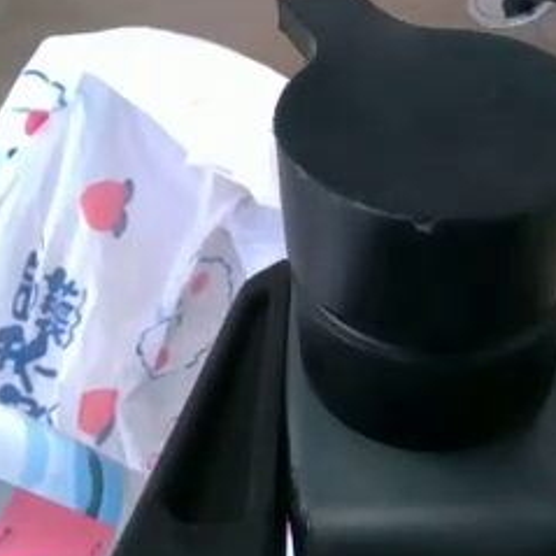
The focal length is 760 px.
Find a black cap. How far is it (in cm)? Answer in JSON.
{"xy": [443, 129], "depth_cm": 7.1}
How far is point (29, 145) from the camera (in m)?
0.339
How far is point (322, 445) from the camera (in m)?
0.085
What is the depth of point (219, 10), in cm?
56.3
